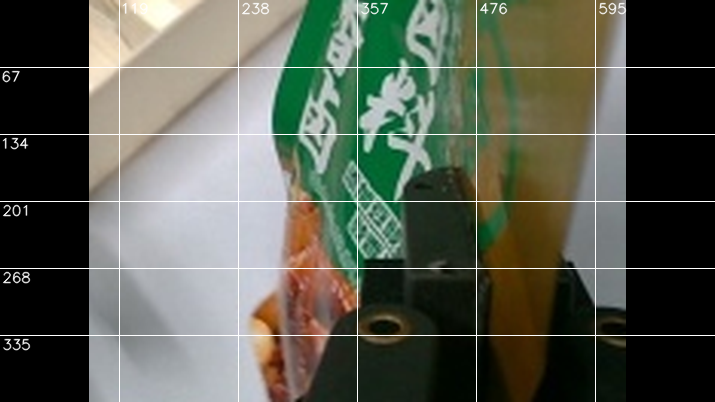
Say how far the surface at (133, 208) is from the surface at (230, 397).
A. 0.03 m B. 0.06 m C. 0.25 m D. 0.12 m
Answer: D.
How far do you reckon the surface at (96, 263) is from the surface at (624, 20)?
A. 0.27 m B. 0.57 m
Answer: A.
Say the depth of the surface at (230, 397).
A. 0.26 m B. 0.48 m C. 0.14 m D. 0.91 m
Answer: A.
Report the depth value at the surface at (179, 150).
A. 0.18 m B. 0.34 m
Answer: B.
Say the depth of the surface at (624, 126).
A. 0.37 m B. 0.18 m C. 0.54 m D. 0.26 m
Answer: D.
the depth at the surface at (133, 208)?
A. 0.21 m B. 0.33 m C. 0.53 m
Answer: B.
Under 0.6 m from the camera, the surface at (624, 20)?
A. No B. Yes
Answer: B.
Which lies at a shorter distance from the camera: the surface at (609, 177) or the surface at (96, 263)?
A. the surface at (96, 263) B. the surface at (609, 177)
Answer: B.
